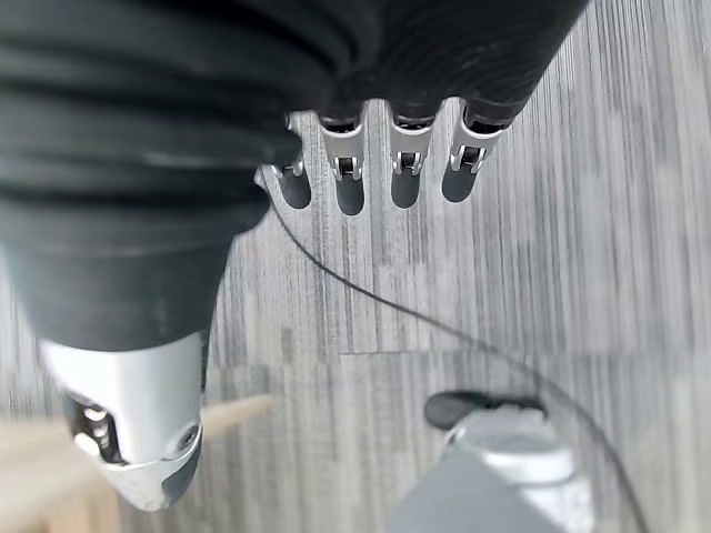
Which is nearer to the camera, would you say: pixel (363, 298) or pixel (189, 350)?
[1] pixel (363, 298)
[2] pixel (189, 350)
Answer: [2]
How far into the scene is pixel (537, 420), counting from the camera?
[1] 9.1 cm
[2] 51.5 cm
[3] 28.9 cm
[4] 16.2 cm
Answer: [2]
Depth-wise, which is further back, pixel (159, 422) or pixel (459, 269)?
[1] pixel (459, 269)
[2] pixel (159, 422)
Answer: [1]
